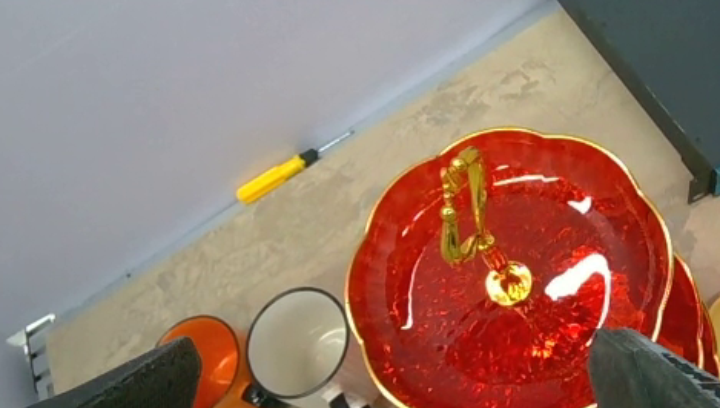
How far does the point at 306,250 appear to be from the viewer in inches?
26.29

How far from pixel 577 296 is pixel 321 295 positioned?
0.842 feet

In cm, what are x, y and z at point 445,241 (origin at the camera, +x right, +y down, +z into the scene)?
(4.5, 2.0, 33.9)

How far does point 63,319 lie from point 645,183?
624 millimetres

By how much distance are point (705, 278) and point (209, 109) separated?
1.564 ft

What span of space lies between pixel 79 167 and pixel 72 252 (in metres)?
0.114

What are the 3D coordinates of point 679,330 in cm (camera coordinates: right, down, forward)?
(18.4, 7.3, 35.8)

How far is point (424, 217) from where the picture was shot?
1.165 feet

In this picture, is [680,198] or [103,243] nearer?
[680,198]

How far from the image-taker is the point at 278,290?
659mm

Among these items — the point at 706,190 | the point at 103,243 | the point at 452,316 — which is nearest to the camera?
the point at 452,316

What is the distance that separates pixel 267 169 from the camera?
0.741 metres

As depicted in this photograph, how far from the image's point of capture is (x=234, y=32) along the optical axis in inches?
24.36

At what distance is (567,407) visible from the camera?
27.4cm

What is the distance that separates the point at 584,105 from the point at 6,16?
0.492 m

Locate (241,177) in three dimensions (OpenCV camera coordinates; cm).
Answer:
(-12.5, -2.8, 73.6)

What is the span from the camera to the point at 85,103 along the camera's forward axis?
2.016 feet

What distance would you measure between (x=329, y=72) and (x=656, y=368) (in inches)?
23.82

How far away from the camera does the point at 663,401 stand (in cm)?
9.9

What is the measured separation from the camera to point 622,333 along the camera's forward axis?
13.2 cm

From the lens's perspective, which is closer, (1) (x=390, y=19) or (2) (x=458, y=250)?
(2) (x=458, y=250)

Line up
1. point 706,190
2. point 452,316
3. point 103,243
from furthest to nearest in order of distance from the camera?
point 103,243
point 706,190
point 452,316

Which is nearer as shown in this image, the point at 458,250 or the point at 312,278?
the point at 458,250
